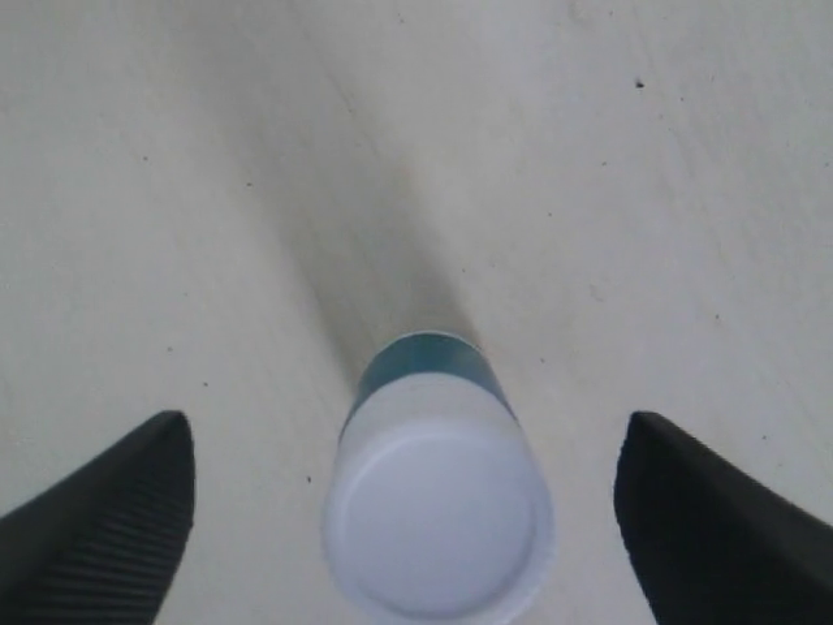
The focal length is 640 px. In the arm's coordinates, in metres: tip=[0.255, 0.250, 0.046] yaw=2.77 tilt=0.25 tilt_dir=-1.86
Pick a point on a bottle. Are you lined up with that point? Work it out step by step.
Bottle: at (441, 512)
Going straight down, the gripper lands at: (411, 456)
Offset right in the image ≈ 0.005 m
Offset up in the image ≈ 0.001 m
Image right, in the arm's axes = (cos(yaw), sin(yaw)) = (cos(2.77), sin(2.77)) = (-0.932, 0.363)
Image up, in the arm's axes = (-sin(yaw), cos(yaw)) = (-0.363, -0.932)
Move = offset right × image right + offset up × image up = 0.005 × (-0.932, 0.363) + 0.001 × (-0.363, -0.932) = (-0.005, 0.001) m
Goal = tip + move = (0.255, 0.250) + (-0.005, 0.001) = (0.250, 0.251) m
Distance to move = √((-0.005)² + 0.001²) = 0.005 m
Lined up (within 0.02 m)? 0.005 < 0.02, so yes
